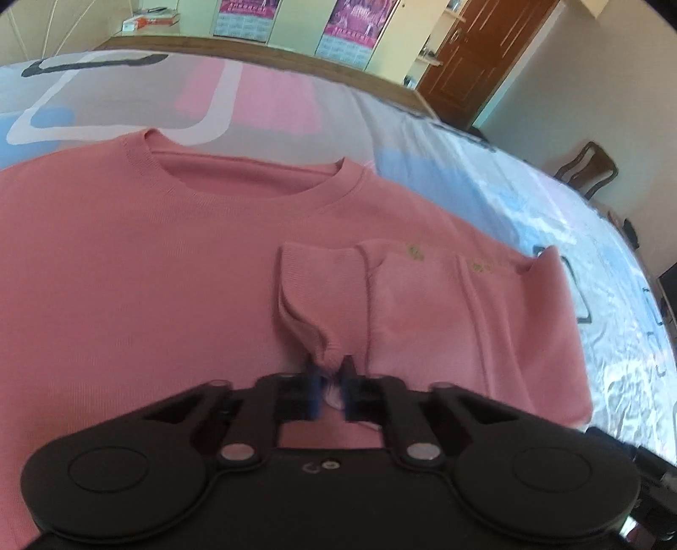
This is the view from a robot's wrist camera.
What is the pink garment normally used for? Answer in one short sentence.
It is worn on the upper body as clothing.
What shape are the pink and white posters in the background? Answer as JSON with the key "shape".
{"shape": "rectangular"}
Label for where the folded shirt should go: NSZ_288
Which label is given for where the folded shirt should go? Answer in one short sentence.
The folded shirt should go to NSZ_288.
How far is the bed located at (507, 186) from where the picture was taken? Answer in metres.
Looks like 0.365m.
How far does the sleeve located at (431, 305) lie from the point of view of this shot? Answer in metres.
Estimated at 0.186m.
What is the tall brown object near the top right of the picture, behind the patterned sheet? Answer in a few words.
A wooden door
